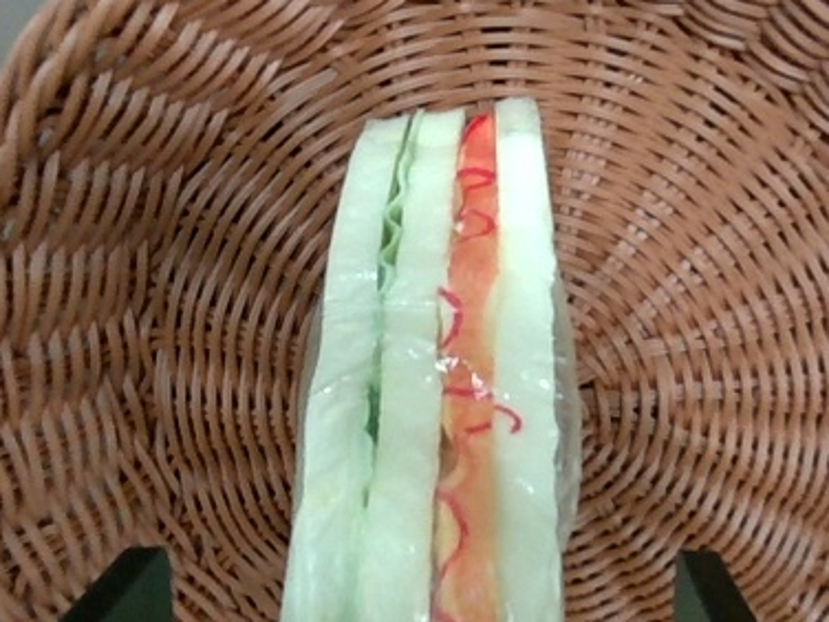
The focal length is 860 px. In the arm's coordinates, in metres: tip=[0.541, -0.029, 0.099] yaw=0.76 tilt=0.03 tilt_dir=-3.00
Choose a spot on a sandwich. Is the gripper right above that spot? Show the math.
Sandwich: at (433, 501)
Going straight down, the gripper lands at: (429, 563)
Gap right in the image ≈ 0.002 m
Gap up in the image ≈ 0.015 m
Image right, in the arm's axes = (cos(yaw), sin(yaw)) = (cos(0.76), sin(0.76)) = (0.725, 0.689)
Image up, in the arm's axes = (-sin(yaw), cos(yaw)) = (-0.689, 0.725)
Move = gap right × image right + gap up × image up = 0.002 × (0.725, 0.689) + 0.015 × (-0.689, 0.725) = (-0.009, 0.012) m
Goal = tip + move = (0.541, -0.029) + (-0.009, 0.012) = (0.532, -0.017) m
Distance to move = √((-0.009)² + 0.012²) = 0.015 m
Lined up (within 0.02 m)? 0.015 < 0.02, so yes
